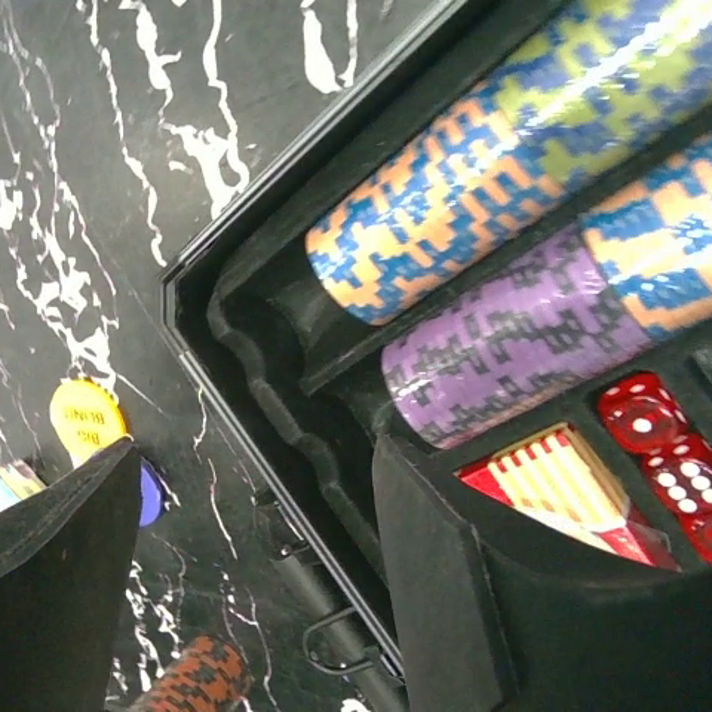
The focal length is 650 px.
the yellow round button located at [88, 422] sideways distance from gripper - Left: 3 inches
remaining stroke from the gripper tips to the yellow round button located at [88, 422] - 4 inches
